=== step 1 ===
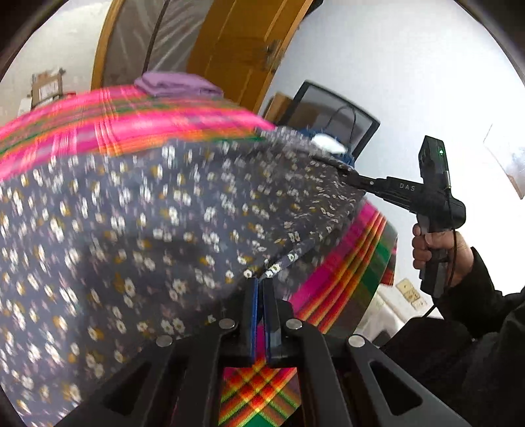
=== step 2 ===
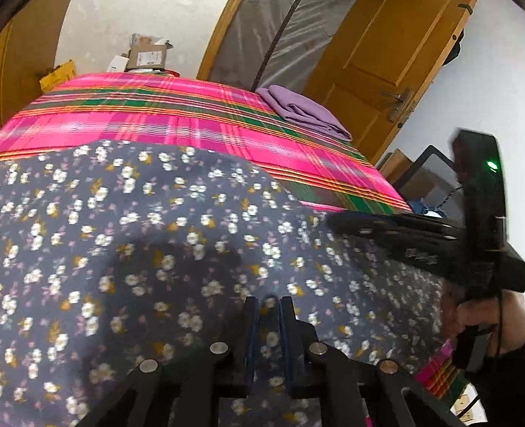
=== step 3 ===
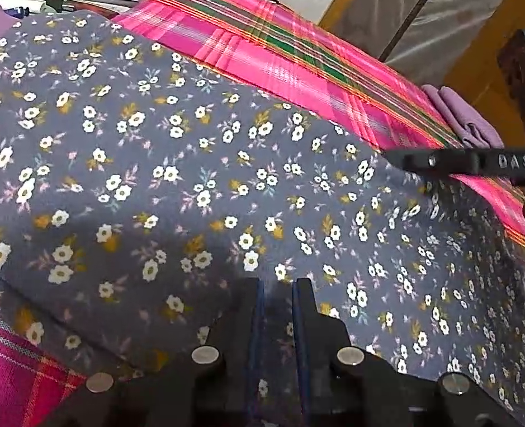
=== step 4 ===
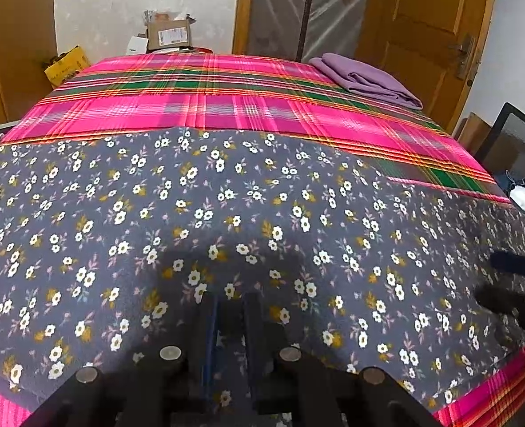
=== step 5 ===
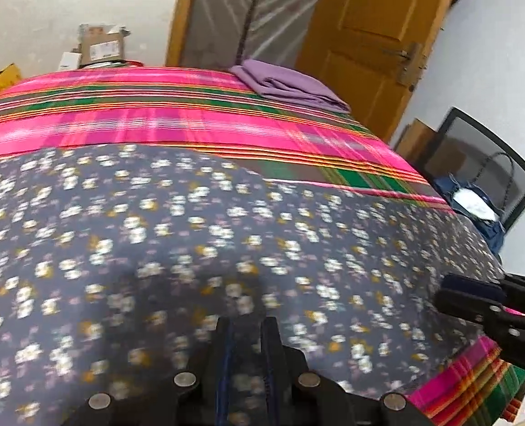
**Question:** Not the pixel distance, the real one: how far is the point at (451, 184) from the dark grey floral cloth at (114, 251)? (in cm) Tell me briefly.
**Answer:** Looks like 91.7 cm.

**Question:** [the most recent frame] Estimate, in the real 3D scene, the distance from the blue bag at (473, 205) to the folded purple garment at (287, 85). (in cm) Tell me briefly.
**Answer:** Roughly 63.9 cm.

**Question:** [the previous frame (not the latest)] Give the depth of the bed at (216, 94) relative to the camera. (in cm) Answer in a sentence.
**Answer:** Its depth is about 33.9 cm.

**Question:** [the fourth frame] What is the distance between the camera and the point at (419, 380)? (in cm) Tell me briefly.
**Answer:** Maybe 10.7 cm.

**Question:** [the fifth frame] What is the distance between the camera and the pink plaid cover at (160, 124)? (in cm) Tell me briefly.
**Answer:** Maybe 29.9 cm.

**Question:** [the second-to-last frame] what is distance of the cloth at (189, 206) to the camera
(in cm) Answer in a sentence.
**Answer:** I'd estimate 16.7 cm.

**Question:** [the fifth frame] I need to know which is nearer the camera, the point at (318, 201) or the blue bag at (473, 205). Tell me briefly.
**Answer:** Closer: the point at (318, 201)

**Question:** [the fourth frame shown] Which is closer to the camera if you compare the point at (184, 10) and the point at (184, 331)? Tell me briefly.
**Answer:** the point at (184, 331)

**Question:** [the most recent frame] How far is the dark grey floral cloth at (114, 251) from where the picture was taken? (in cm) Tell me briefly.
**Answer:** 13.9 cm from the camera.

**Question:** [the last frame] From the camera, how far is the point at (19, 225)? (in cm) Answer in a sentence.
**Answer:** It's 12.9 cm away.

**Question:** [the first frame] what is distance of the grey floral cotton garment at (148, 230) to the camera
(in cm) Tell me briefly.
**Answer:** About 12.6 cm from the camera.

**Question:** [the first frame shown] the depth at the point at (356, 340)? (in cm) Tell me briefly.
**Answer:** Roughly 6.0 cm from the viewpoint.

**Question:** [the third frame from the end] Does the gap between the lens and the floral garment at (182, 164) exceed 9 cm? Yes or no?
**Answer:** Yes

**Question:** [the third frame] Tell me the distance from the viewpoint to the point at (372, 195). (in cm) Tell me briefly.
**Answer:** Depth: 21.4 cm.

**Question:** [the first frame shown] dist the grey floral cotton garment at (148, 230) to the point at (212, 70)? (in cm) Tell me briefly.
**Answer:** Just about 143.1 cm.

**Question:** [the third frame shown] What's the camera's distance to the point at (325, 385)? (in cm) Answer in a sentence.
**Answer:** The camera is 7.2 cm from the point at (325, 385).

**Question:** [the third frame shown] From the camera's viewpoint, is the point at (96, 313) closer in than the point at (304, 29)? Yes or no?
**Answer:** Yes

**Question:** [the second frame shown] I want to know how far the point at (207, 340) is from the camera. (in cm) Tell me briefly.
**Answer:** Roughly 10.2 cm from the viewpoint.

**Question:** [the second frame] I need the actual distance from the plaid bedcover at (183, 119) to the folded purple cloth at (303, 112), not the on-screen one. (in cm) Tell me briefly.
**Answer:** ~32.0 cm

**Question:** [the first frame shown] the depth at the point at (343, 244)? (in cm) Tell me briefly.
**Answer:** 22.1 cm from the camera.

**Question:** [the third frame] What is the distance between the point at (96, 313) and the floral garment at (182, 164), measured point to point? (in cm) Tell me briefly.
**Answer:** Best guess: 8.5 cm.

